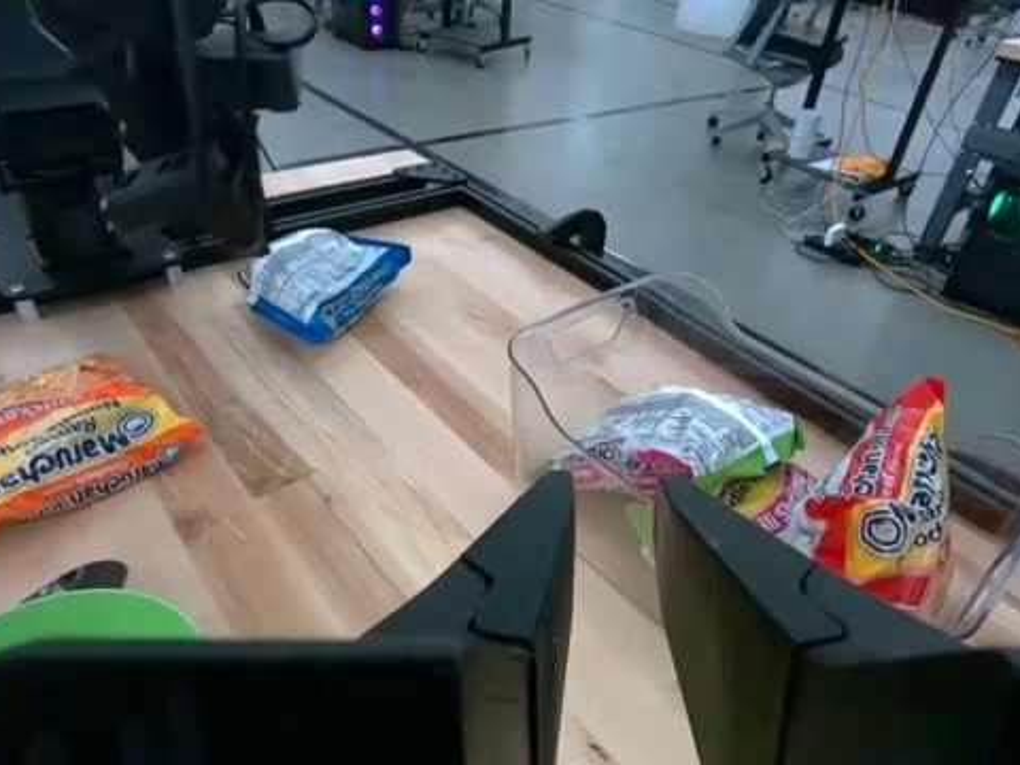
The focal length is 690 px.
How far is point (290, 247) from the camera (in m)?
0.542
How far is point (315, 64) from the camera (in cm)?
443.0
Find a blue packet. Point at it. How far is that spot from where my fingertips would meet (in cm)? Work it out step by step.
Where the fingertips would meet: at (619, 505), depth ≈ 10.9 cm
Blue packet: at (324, 275), depth ≈ 53.6 cm
Forward = object depth - fingertip depth = 53.6 - 10.9 = 42.7 cm
Right of the fingertips ≈ -18.8 cm
Down from the fingertips ≈ -10.6 cm
Distance = √(forward² + right² + down²) = √(42.7² + (-18.8)² + (-10.6)²) = 47.8 cm
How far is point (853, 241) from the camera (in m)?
2.935
